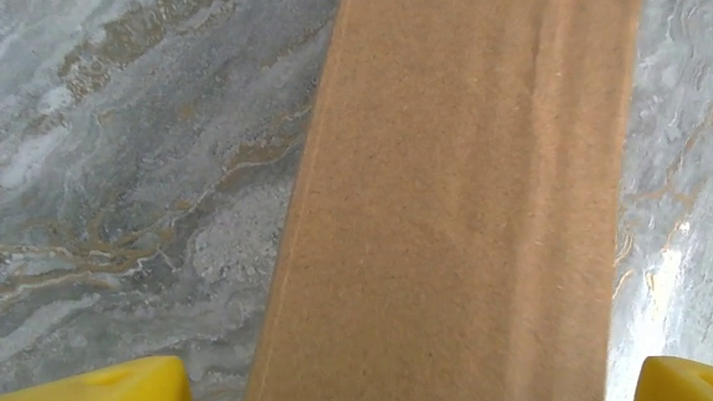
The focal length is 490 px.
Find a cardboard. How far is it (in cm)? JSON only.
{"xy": [429, 365], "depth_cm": 7.7}
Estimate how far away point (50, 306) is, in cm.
22.2
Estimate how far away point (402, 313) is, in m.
0.080
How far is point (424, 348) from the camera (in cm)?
7.8
